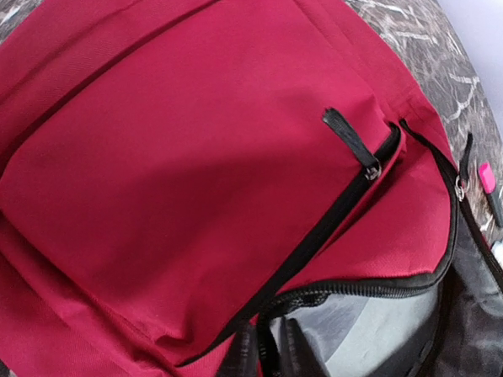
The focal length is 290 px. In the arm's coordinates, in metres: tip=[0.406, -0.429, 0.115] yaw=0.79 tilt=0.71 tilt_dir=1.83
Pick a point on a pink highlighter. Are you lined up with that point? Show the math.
Pink highlighter: pixel (485, 172)
Going straight down, the gripper lands at: (232, 303)
Offset right in the image ≈ 0.358 m
Offset up in the image ≈ 0.094 m
Image right, in the arm's axes = (cos(yaw), sin(yaw)) = (cos(0.79), sin(0.79)) = (0.704, 0.710)
Image up, in the arm's axes = (-sin(yaw), cos(yaw)) = (-0.710, 0.704)
Move = offset right * image right + offset up * image up = 0.358 * (0.704, 0.710) + 0.094 * (-0.710, 0.704) = (0.185, 0.320) m
New position = tip + move = (0.406, -0.429) + (0.185, 0.320) = (0.591, -0.109) m
Length of the move = sqrt(0.185^2 + 0.320^2) = 0.370 m
Lined up (within 0.02 m)? 0.370 >= 0.02, so no
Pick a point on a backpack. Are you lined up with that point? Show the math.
Backpack: pixel (234, 202)
Going straight down, the gripper lands at: (232, 303)
Offset right in the image ≈ 0.005 m
Offset up in the image ≈ 0.052 m
Image right, in the arm's axes = (cos(yaw), sin(yaw)) = (cos(0.79), sin(0.79)) = (0.704, 0.710)
Image up, in the arm's axes = (-sin(yaw), cos(yaw)) = (-0.710, 0.704)
Move = offset right * image right + offset up * image up = 0.005 * (0.704, 0.710) + 0.052 * (-0.710, 0.704) = (-0.033, 0.040) m
New position = tip + move = (0.406, -0.429) + (-0.033, 0.040) = (0.373, -0.389) m
Length of the move = sqrt((-0.033)^2 + 0.040^2) = 0.052 m
Lined up (within 0.02 m)? 0.052 >= 0.02, so no
